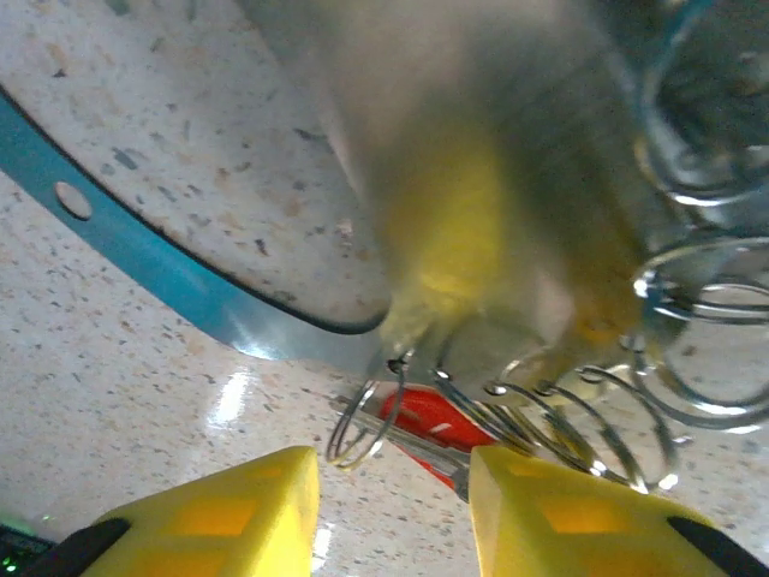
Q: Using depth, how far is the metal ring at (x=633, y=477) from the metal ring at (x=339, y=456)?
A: 7.0 centimeters
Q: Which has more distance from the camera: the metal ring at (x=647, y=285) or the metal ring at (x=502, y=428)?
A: The metal ring at (x=502, y=428) is deeper.
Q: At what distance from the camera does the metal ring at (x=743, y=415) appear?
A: It's 7.7 centimeters away.
